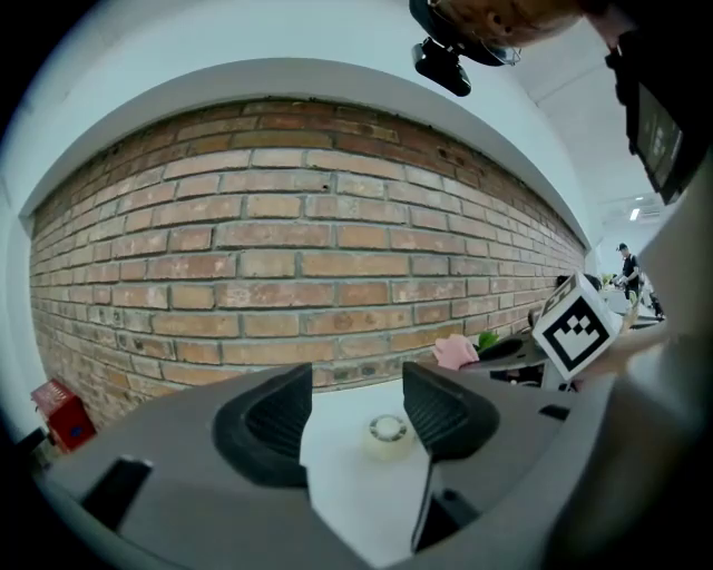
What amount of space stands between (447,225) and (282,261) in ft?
1.338

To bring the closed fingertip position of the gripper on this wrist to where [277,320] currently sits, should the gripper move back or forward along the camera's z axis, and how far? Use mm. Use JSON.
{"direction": "forward", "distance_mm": 188}

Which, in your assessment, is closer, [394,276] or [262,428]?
[262,428]

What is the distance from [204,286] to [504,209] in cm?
92.1

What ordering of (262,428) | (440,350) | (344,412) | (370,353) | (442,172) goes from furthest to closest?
(442,172)
(370,353)
(344,412)
(440,350)
(262,428)

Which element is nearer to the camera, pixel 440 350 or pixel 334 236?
pixel 440 350

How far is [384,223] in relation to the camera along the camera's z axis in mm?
352

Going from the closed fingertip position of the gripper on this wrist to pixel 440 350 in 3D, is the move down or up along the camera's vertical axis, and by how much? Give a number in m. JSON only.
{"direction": "down", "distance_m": 0.050}

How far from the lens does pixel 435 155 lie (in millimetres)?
390

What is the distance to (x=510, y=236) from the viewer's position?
49.1 cm

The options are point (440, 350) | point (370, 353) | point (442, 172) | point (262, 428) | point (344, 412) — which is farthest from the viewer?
point (442, 172)

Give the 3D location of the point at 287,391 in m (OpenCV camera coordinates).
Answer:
(-0.035, 0.054, 0.071)

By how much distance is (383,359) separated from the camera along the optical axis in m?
0.357

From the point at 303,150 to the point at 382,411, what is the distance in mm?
555

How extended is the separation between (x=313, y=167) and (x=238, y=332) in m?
0.369

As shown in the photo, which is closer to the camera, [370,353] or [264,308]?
[264,308]

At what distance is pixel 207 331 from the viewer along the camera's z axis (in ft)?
0.849

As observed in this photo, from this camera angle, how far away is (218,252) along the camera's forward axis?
0.264 meters

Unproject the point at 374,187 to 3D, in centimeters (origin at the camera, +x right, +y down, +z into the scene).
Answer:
(3.8, -21.5, 34.4)

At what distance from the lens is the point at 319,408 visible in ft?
0.894

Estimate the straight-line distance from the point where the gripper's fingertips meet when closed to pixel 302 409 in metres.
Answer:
0.053

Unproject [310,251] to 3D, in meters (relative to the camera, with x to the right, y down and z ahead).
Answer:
(-0.092, -0.062, 0.312)

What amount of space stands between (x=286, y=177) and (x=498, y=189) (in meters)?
0.716

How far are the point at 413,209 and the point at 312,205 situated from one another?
0.234 m

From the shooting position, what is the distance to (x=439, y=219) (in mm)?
392

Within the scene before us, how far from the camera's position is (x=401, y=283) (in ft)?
1.195

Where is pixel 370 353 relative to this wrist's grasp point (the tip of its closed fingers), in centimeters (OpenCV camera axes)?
(1.9, 10.0, 23.8)
